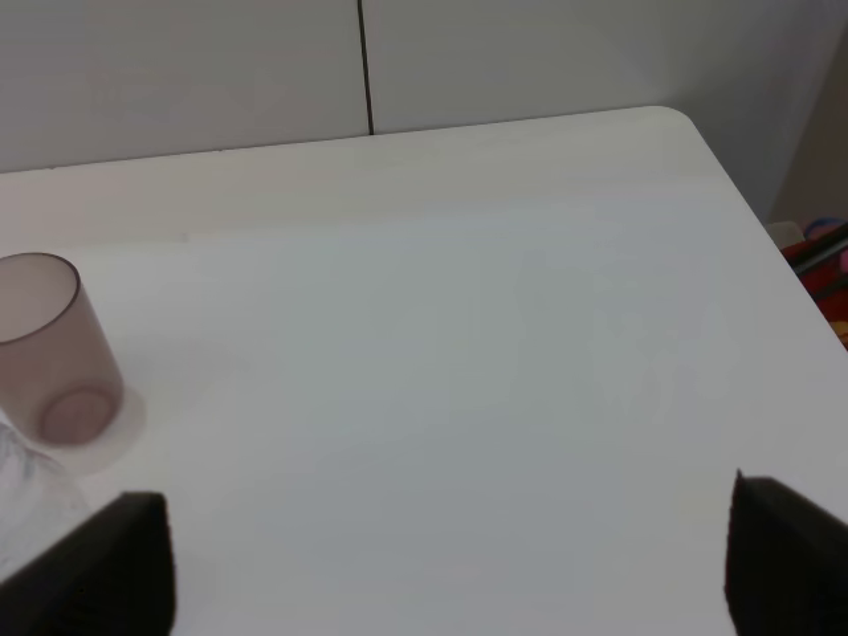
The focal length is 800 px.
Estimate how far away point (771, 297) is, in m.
0.516
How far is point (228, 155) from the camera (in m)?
0.659
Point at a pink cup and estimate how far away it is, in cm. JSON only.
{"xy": [53, 350], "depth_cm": 40.8}
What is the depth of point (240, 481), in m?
0.439
